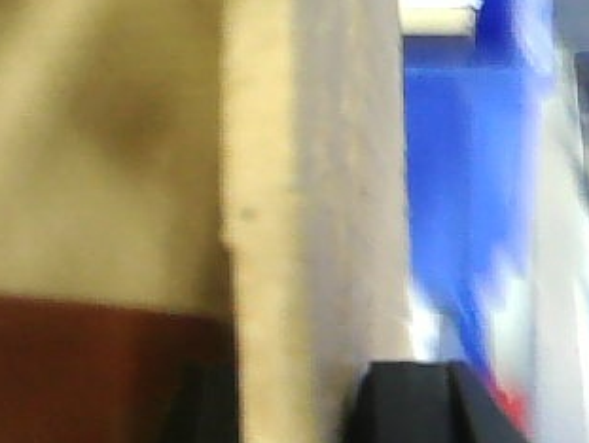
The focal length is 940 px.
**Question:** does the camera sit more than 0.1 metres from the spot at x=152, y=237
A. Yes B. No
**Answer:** A

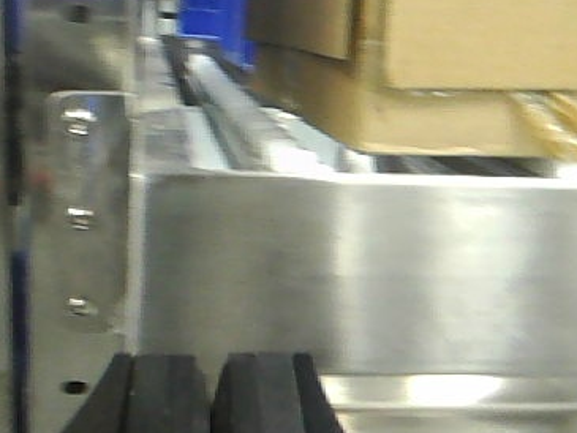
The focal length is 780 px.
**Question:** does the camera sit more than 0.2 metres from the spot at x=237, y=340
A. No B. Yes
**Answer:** B

